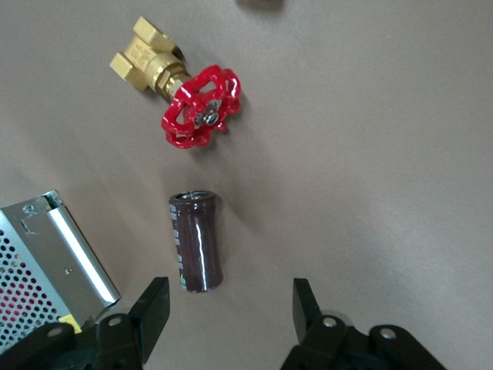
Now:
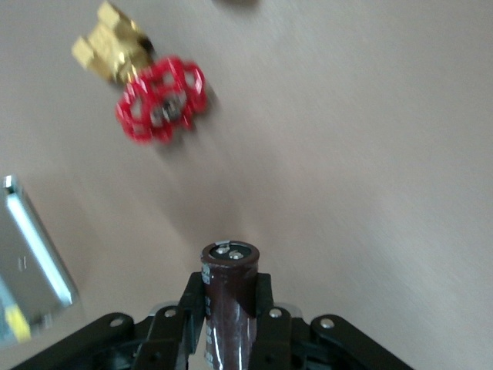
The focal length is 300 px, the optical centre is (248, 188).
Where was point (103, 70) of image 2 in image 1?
[141, 82]
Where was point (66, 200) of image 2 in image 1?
[105, 209]
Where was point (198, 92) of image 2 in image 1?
[233, 96]
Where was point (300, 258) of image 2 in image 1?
[336, 249]
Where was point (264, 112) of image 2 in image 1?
[295, 111]
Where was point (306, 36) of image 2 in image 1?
[332, 36]
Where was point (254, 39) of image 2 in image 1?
[281, 42]
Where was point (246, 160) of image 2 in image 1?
[280, 159]
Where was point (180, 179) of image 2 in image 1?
[216, 181]
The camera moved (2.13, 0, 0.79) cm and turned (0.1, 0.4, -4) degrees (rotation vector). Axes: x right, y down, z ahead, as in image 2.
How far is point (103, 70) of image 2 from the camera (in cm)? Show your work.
Match in image 1: (141, 82)
Lens distortion: small
Without the rotation = (141, 82) rotated by (-0.1, -0.4, 4) degrees = (146, 75)
Shift in x = 146 - 103 = 43 px
Pixels from centre = 146 - 248 = -102 px
Depth = (focal length · move right - pixels from centre · move ahead) / shift = (300 · 2.13 - (-102) · 0.79) / 43 = (639 - (-80.58)) / 43 = 719.58 / 43 = 16.7 cm
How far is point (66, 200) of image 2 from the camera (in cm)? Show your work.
Match in image 1: (105, 209)
Lens distortion: small
Without the rotation = (105, 209) rotated by (-0.1, -0.4, 4) degrees = (101, 199)
Shift in x = 101 - 66 = 35 px
Pixels from centre = 101 - 248 = -147 px
Depth = (focal length · move right - pixels from centre · move ahead) / shift = (300 · 2.13 - (-147) · 0.79) / 35 = (639 - (-116.13)) / 35 = 755.13 / 35 = 21.6 cm
